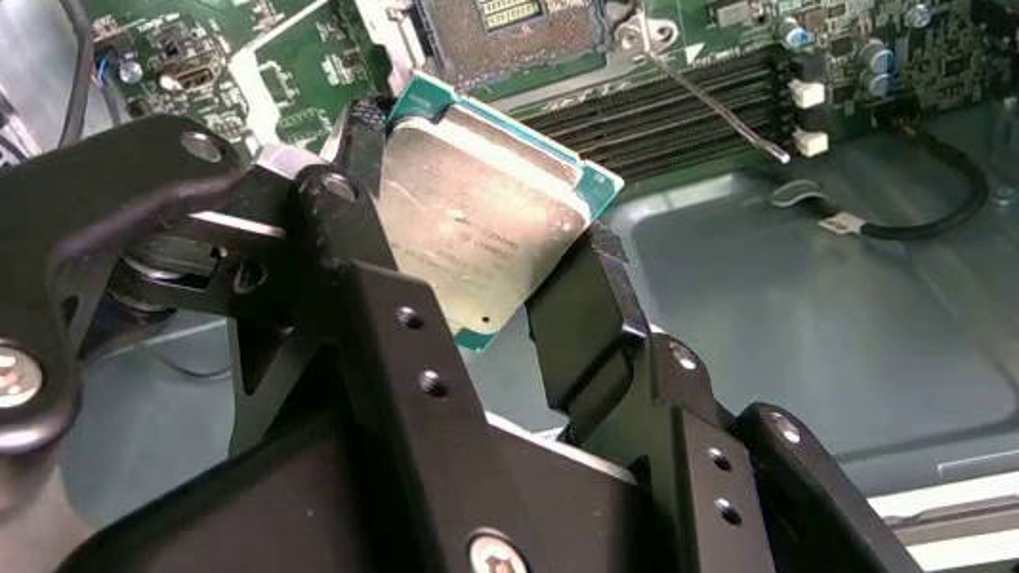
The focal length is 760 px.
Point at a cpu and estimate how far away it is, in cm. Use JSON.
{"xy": [479, 212], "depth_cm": 14.8}
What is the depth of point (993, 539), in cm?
17.0
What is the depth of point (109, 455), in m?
0.284
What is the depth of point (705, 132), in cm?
27.8
